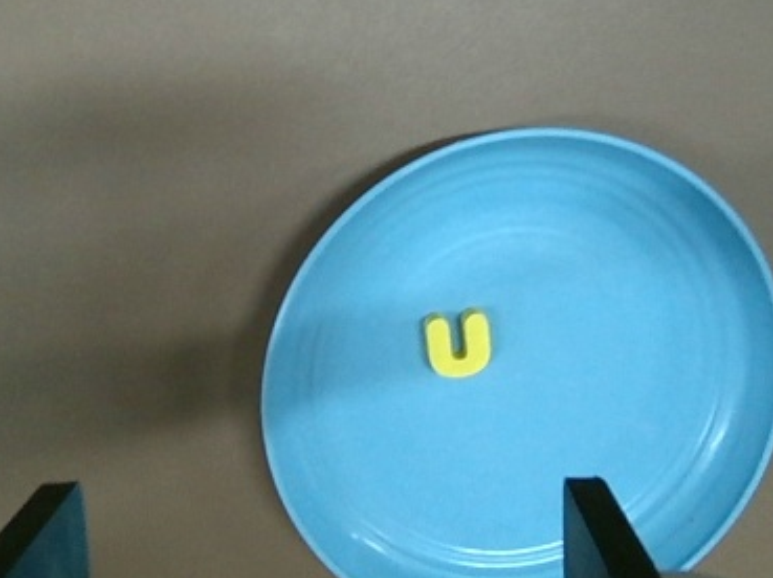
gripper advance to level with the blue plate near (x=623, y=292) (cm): 15.0
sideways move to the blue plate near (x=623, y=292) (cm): 10.6 right
